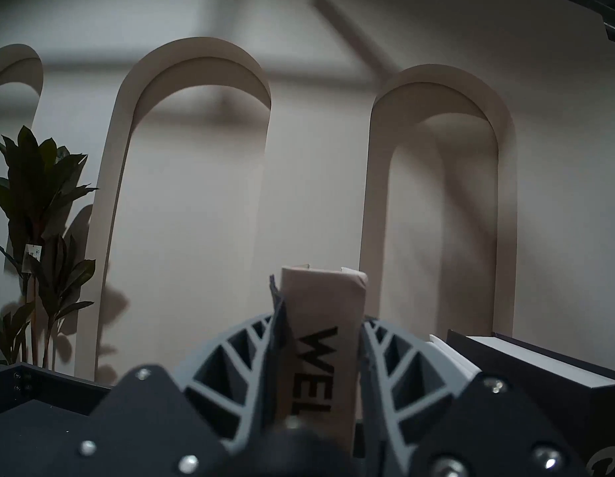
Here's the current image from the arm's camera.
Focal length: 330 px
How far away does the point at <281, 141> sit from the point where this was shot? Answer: About 152.4 cm
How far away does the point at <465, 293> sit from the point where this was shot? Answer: About 165.9 cm
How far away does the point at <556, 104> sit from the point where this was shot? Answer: About 156.8 cm
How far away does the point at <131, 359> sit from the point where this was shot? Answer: About 161.4 cm
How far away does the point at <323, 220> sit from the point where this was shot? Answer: About 149.1 cm
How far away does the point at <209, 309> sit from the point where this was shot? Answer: About 163.2 cm
